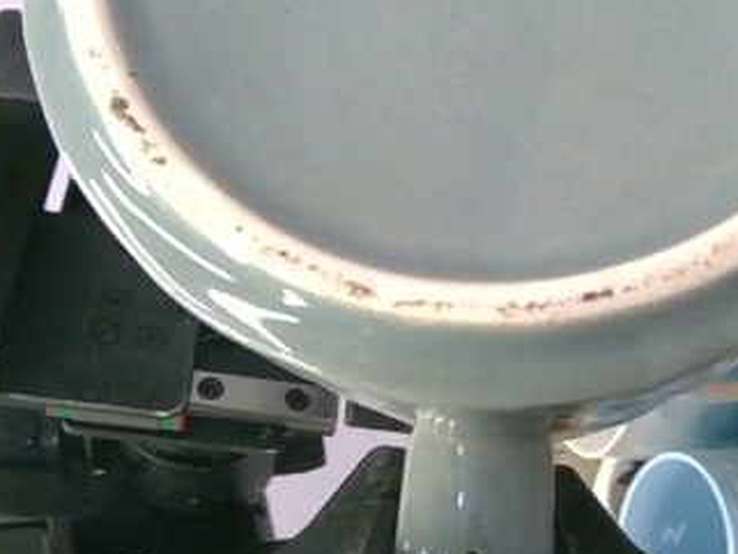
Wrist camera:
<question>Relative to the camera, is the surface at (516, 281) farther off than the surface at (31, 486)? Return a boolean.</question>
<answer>false</answer>
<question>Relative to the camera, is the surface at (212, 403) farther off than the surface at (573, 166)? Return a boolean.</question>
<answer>true</answer>
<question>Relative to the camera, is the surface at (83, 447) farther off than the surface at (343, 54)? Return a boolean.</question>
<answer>true</answer>
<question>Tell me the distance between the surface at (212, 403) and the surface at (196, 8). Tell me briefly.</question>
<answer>The surface at (212, 403) and the surface at (196, 8) are 143 millimetres apart.</answer>
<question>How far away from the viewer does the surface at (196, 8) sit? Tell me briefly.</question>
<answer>The depth of the surface at (196, 8) is 100 millimetres.</answer>
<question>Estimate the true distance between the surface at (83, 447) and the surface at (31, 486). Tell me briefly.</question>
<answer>The estimated distance from the surface at (31, 486) to the surface at (83, 447) is 18 millimetres.</answer>
